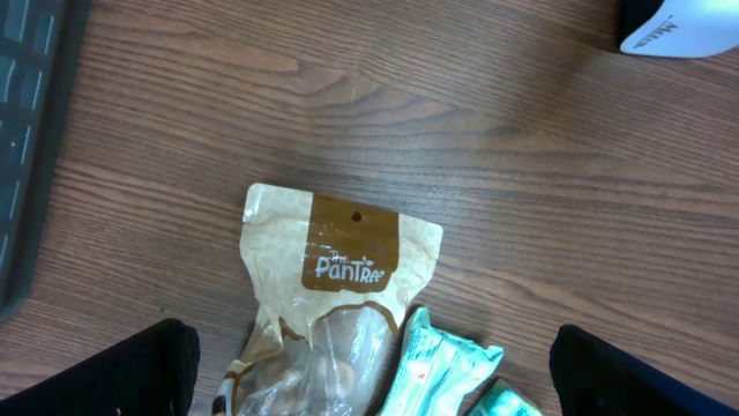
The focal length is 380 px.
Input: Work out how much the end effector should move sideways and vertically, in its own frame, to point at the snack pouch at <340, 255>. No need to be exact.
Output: Shift 2 centimetres to the left and 7 centimetres down.
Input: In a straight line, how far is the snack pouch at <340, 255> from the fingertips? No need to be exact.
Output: Looks like 16 centimetres.
